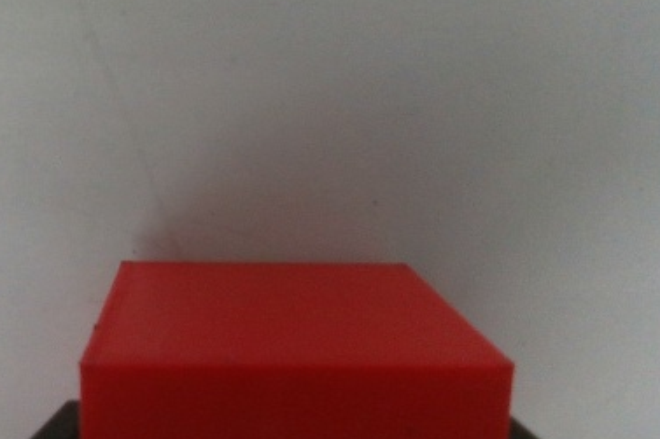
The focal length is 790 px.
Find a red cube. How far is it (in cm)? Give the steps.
Location: (294, 418)
Opposite edges: (81, 418), (508, 418)
Size in pixels = 508 - 81 = 427 px
True size ≈ 5.1 cm
Distance from the camera = focal length * true size / size in pixels = 790 * 5.1 / 427 = 9.4 cm
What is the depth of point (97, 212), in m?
0.14
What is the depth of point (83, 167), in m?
0.14
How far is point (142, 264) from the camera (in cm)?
13.8
